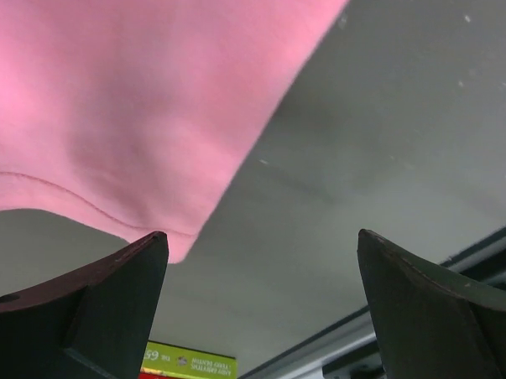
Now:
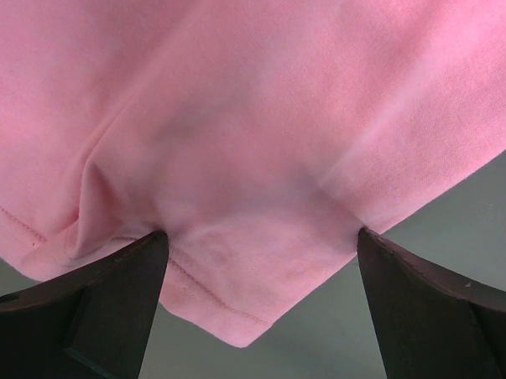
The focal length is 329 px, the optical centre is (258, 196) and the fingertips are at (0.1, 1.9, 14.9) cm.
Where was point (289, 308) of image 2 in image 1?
[207, 217]
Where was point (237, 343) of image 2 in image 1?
[176, 259]
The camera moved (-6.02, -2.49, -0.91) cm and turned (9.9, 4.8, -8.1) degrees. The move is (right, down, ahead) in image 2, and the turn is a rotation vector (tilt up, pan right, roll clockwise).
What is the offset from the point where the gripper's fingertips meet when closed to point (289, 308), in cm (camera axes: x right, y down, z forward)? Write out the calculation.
Same point in image 1: (207, 217)
Lens distortion: small
Without the rotation = (207, 217) rotated by (-9.9, -4.8, 8.1) degrees = (170, 266)
Parallax in x = 170 - 289 = -119 px
Pixels from centre = 170 - 258 = -88 px
Depth = (focal length * move right - pixels from centre * move ahead) / parallax = (329 * (-6.02) - (-88) * (-0.91)) / (-119) = (-1980.58 - 80.08) / (-119) = -2060.66 / (-119) = 17.3 cm
Right of the camera = (x - centre x) * depth / focal length = (289 - 258) * 17.3 / 329 = 1.6 cm
Down from the camera = (y - centre y) * depth / focal length = (308 - 196) * 17.3 / 329 = 5.9 cm
From the fingertips = (right, down, depth) - fingertips = (1.6, 5.9, 17.3) - (0.1, 1.9, 14.9) = (1.5, 4.0, 2.4) cm
Would the fingertips close on that exact spot? no
